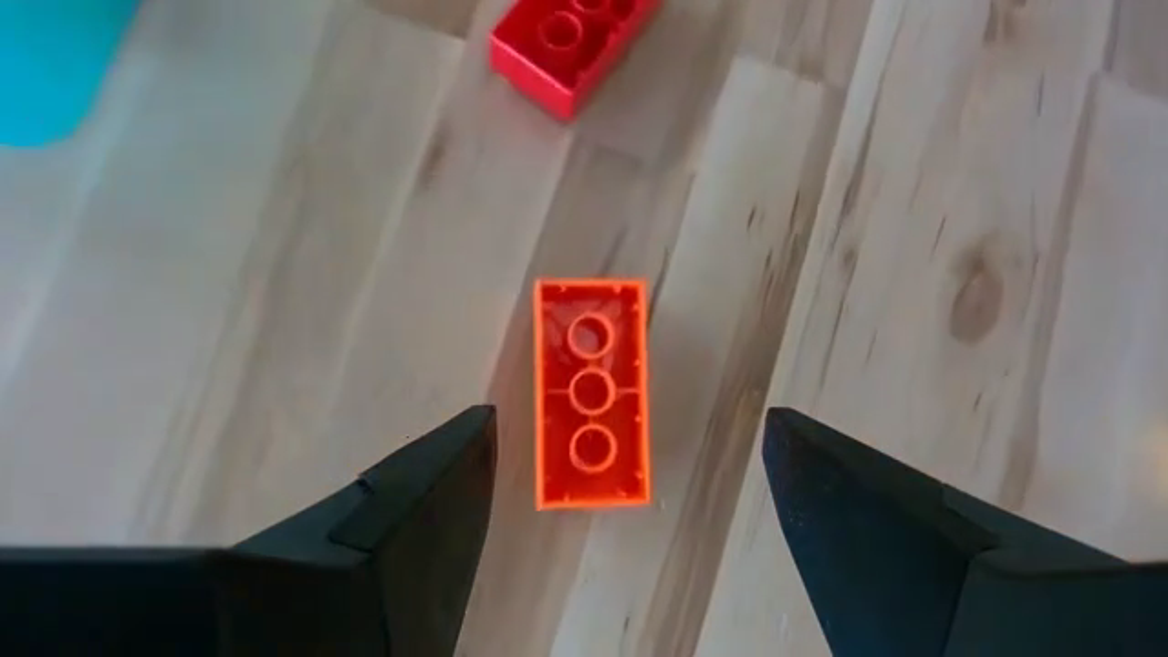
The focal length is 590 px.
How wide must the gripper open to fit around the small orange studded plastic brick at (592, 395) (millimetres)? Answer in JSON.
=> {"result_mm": 32}
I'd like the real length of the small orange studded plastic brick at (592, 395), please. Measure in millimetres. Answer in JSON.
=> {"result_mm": 65}
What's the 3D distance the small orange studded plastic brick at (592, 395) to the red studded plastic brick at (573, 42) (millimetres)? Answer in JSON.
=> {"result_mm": 107}
